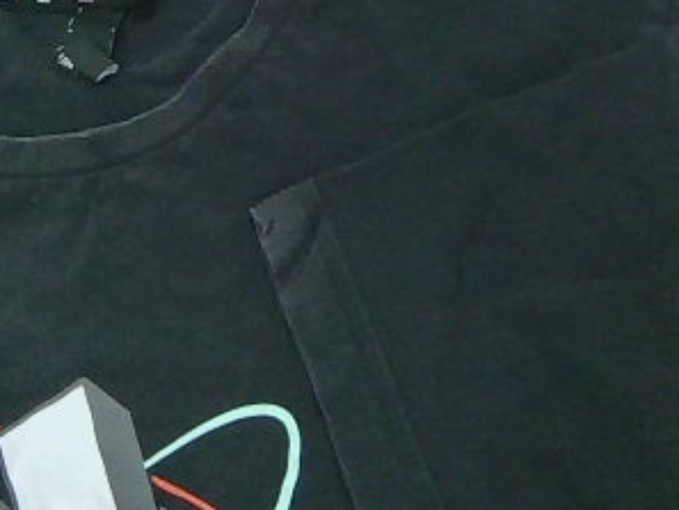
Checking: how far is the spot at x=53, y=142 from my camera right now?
39 centimetres
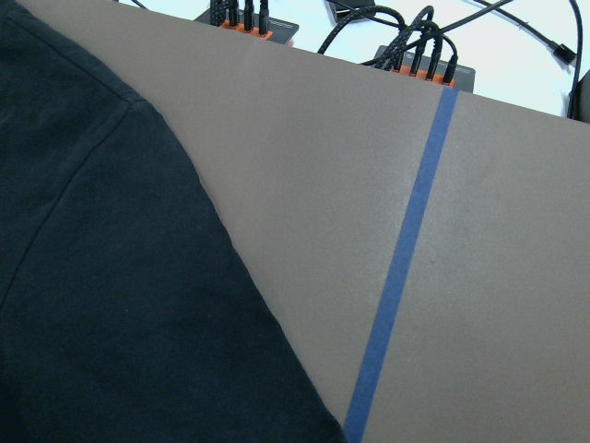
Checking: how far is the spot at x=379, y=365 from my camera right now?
22 centimetres
